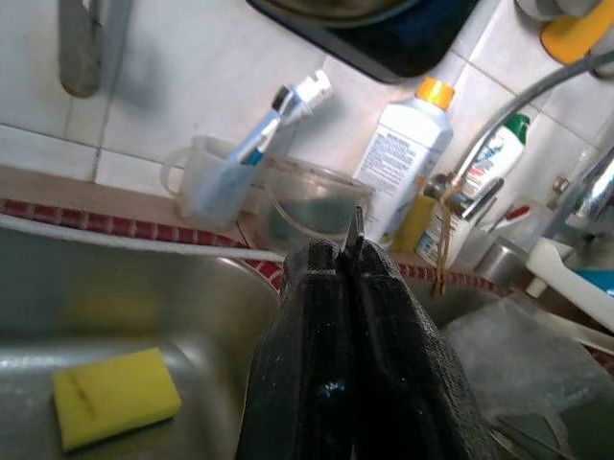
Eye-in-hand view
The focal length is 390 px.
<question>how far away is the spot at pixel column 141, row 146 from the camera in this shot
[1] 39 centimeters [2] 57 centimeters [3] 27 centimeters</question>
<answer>1</answer>
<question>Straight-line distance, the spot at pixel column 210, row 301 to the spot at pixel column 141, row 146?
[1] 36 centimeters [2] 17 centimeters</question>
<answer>2</answer>
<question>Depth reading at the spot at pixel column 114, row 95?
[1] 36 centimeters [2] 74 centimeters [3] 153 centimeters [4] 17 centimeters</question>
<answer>1</answer>
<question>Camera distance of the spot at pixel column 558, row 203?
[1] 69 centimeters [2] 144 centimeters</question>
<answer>1</answer>
